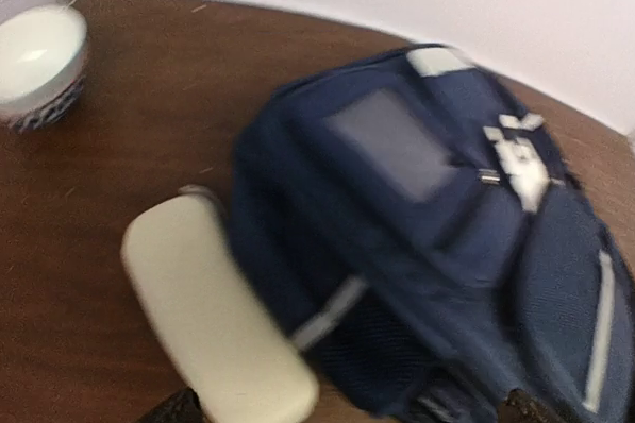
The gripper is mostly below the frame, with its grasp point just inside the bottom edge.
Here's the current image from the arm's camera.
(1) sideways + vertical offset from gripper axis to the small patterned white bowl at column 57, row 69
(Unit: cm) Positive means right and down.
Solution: (-24.5, -12.2)
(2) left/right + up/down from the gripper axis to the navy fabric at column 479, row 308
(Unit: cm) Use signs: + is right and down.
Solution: (7.2, 3.2)
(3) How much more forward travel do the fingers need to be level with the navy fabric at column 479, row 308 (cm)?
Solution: 9.2
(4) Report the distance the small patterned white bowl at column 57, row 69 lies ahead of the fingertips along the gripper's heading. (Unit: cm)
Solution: 18.1
